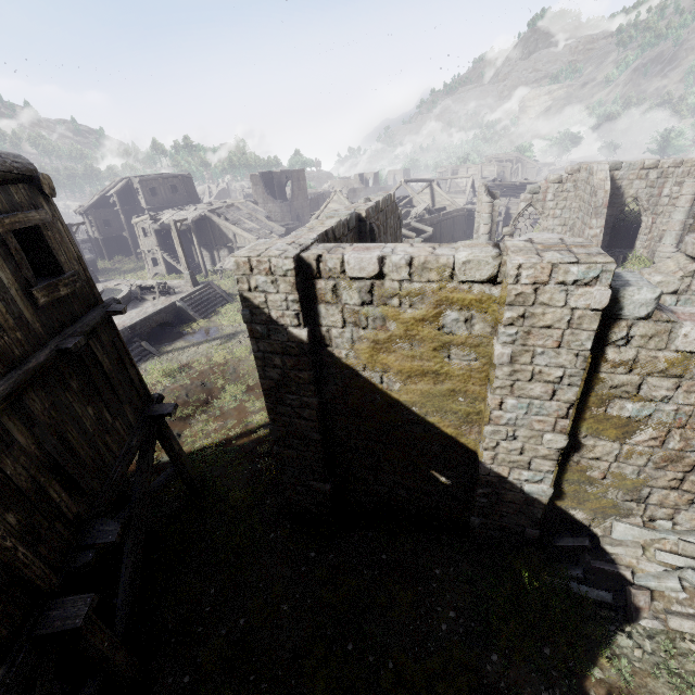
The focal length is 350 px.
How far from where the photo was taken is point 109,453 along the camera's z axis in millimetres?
7070

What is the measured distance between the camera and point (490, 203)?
2131 cm

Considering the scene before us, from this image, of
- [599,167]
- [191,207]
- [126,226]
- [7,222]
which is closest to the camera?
[7,222]

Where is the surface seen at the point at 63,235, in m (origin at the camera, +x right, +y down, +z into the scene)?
(-5.54, -2.19, 6.77)

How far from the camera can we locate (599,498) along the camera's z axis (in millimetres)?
6871

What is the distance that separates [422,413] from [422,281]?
108 inches

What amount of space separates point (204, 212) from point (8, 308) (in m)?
31.0

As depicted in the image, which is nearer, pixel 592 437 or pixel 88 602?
pixel 88 602

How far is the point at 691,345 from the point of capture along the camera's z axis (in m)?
5.07

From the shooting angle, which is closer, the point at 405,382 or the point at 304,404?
the point at 405,382

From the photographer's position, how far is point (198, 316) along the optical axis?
78.2 ft

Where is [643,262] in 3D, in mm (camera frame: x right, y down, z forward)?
(16858, -4856, 19797)

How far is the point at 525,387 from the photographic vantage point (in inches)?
228

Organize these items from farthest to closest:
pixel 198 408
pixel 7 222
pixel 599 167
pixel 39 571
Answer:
pixel 599 167, pixel 198 408, pixel 7 222, pixel 39 571

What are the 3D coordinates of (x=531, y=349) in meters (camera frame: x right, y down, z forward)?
(2.88, 0.03, 5.44)

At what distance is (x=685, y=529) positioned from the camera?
6.60 m

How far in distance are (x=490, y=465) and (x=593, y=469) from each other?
6.15ft

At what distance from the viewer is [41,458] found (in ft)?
17.8

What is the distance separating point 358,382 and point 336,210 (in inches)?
230

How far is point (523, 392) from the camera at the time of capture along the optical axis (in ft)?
19.2

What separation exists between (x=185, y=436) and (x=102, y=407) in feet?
26.2

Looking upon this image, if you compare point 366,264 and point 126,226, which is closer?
point 366,264

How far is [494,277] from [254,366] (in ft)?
50.0
